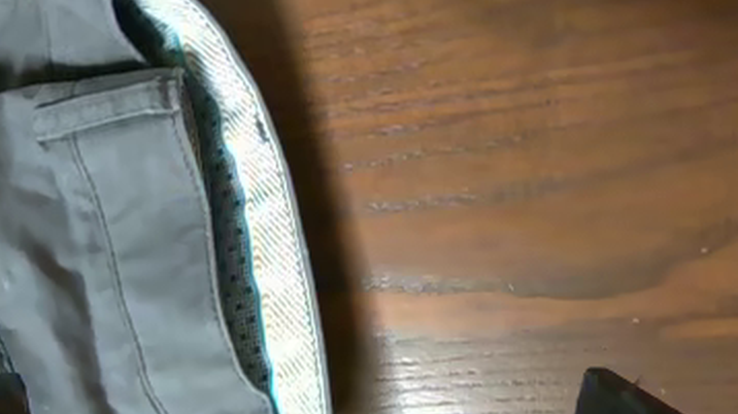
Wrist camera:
Input: 40 centimetres: is point (312,305) farther than that from the camera? Answer yes or no.
Output: no
Input: Tell me how far into the scene point (361,56) sits, measured from the camera. Tell me briefly.
Output: 23.6 centimetres, roughly.
Input: From where this photo was taken, how far away is point (104,264)? Tell me briefly.
Output: Looks like 22.1 centimetres.
Input: Point (351,289): less than 10 centimetres from camera? Answer yes or no.
Output: no
Input: Checking: how far is point (75,336) from my camera right now? Tell me briefly.
Output: About 22.8 centimetres from the camera.
Input: What's the camera depth reading for point (569,279)? Tell me briefly.
Output: About 22.9 centimetres from the camera.
Input: Quick one: depth of point (147,215)? Tell me briefly.
Output: 21.4 centimetres.
